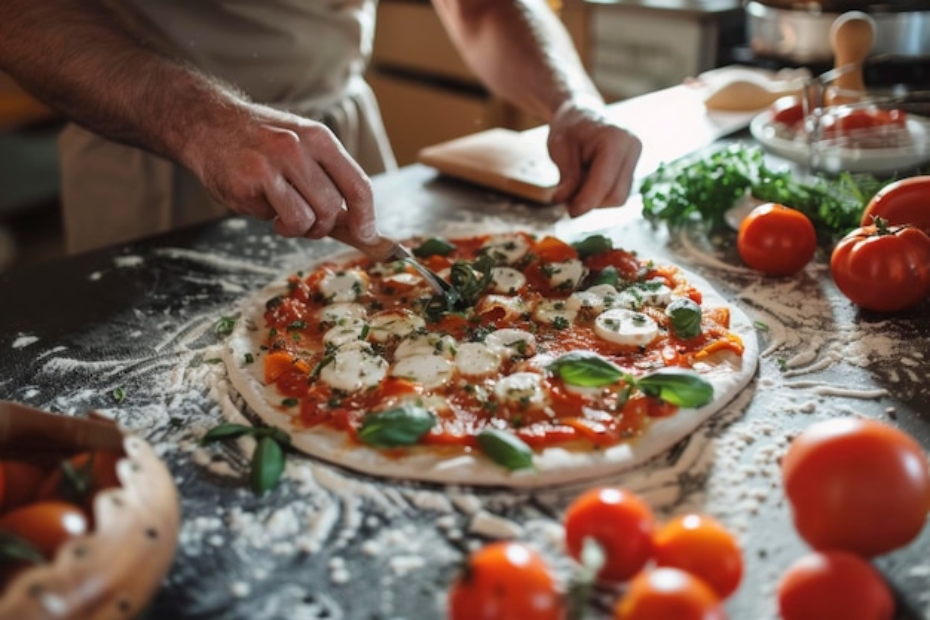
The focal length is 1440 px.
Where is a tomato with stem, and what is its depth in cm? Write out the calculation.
Pixel: (611, 530)
Edge pixels: (578, 497), (645, 564)
Size in the image = sqrt((645 - 578)^2 + (564 - 497)^2) = 95 px
Actual size: about 4.6 cm
Distance from the camera = focal length * actual size / size in the image = 1440 * 4.6 / 95 = 69.7 cm
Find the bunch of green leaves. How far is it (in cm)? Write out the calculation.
Pixel: (756, 179)
Edge pixels: (641, 185), (884, 185)
Size in the image = 884 - 641 = 243 px
Actual size: about 19.0 cm
Distance from the camera = focal length * actual size / size in the image = 1440 * 19.0 / 243 = 112.6 cm
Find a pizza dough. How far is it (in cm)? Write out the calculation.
Pixel: (461, 458)
Edge pixels: (229, 373), (719, 409)
Size in the image = sqrt((719 - 229)^2 + (409 - 373)^2) = 491 px
Actual size: about 28.5 cm
Distance from the camera = focal length * actual size / size in the image = 1440 * 28.5 / 491 = 83.6 cm
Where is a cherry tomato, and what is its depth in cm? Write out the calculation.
Pixel: (701, 552)
Edge pixels: (661, 527), (742, 576)
Size in the image = sqrt((742 - 661)^2 + (576 - 527)^2) = 95 px
Actual size: about 4.6 cm
Distance from the camera = focal length * actual size / size in the image = 1440 * 4.6 / 95 = 69.7 cm
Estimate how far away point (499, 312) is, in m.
0.98
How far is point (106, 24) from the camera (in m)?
1.04
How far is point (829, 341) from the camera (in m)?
0.95
